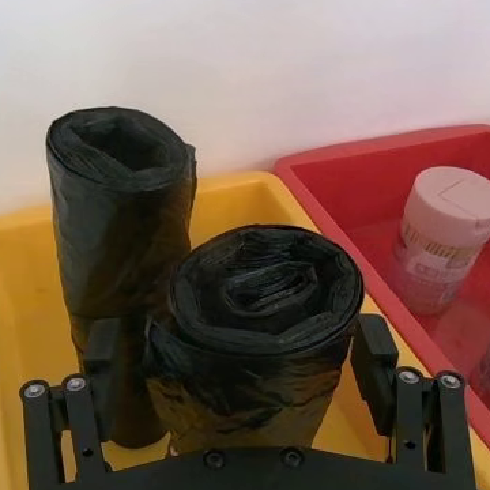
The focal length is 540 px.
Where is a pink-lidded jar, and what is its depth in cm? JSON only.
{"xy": [452, 211], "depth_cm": 30.3}
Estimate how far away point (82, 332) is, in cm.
21.5
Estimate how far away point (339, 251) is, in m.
0.138
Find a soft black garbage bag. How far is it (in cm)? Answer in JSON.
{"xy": [247, 351], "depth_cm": 13.2}
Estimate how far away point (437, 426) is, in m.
0.142
